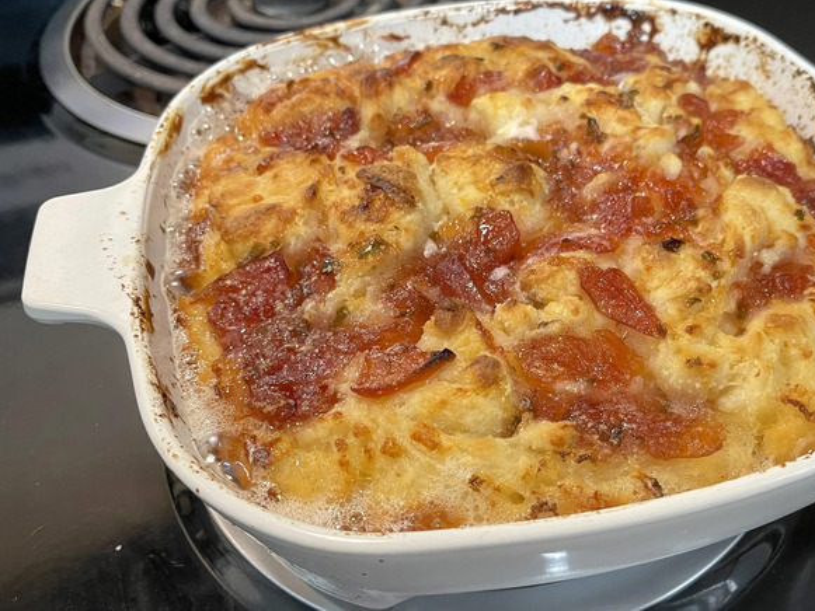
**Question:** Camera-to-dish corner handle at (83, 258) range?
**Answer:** 28.1 cm.

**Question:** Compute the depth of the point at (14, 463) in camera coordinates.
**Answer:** 31.3 cm.

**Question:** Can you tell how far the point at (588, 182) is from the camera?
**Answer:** 32.0 cm.

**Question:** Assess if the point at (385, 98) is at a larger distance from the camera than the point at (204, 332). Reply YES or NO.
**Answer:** YES.

